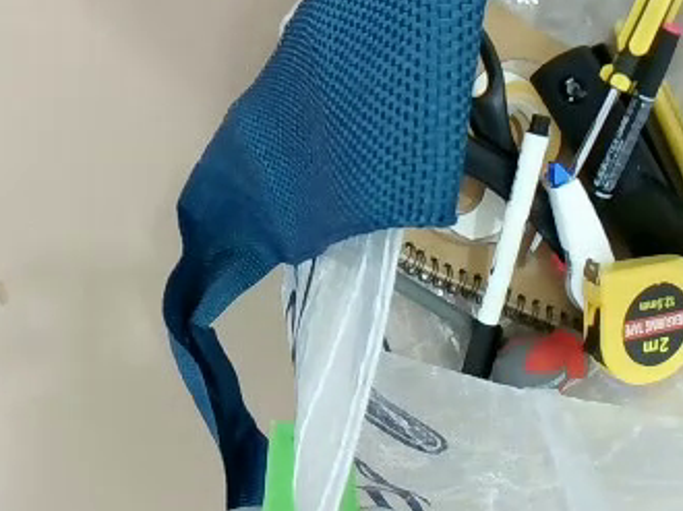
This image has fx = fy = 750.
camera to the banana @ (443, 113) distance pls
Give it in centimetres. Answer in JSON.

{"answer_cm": null}

Can you see a blue strap? Answer in JSON.

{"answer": true}

Work out how far point (214, 89) is from the camera's viewpoint. Give it in centimetres. Answer in JSON.

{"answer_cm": 37.0}

